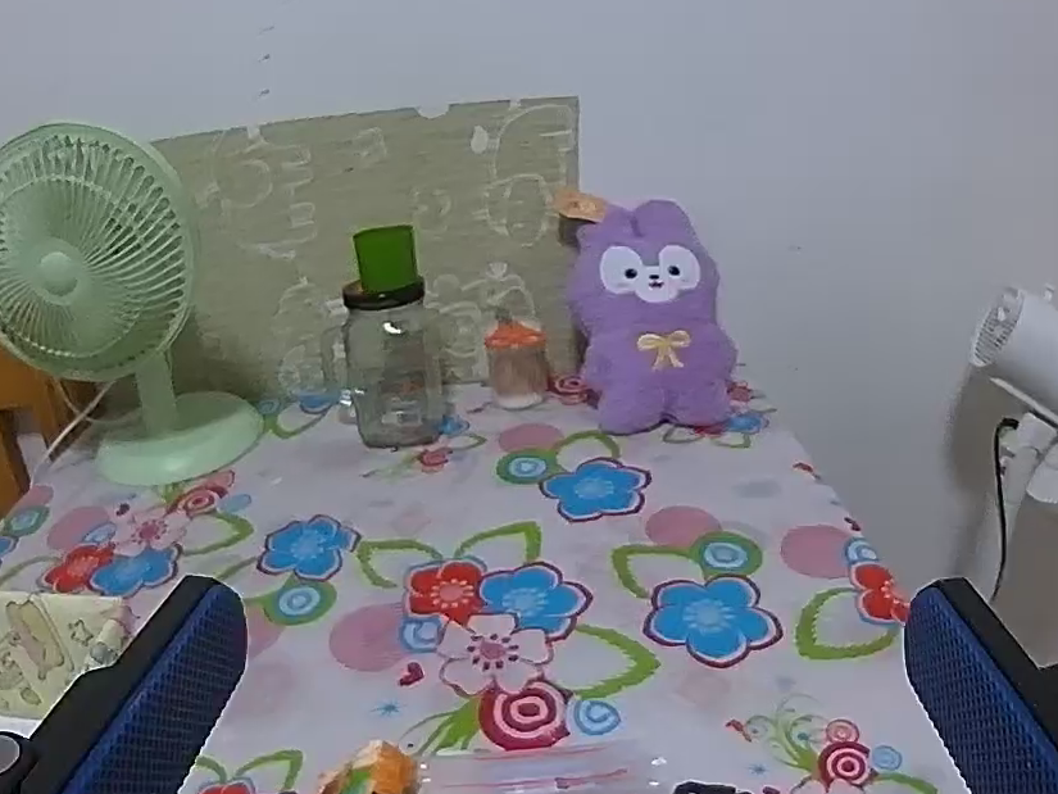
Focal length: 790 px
If the wrist turned the camera toward the yellow cartoon cloth near <30, 640>, would it be turning right or left?
(A) right
(B) left
Answer: (B) left
If the robot was trying to centre the yellow cartoon cloth near <30, 640>, did its aim overshoot to the left?
(A) yes
(B) no
Answer: (B) no
